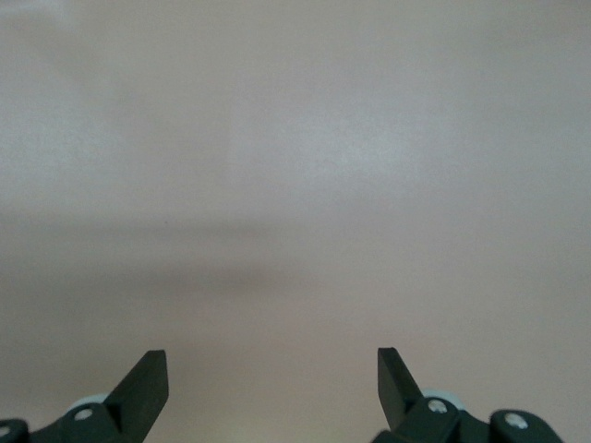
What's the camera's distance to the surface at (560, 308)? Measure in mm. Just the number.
662
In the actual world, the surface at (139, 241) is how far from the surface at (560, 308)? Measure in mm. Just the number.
788
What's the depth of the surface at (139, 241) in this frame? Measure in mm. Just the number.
641
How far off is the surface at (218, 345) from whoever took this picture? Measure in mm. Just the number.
667
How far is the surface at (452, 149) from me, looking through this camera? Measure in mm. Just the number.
626
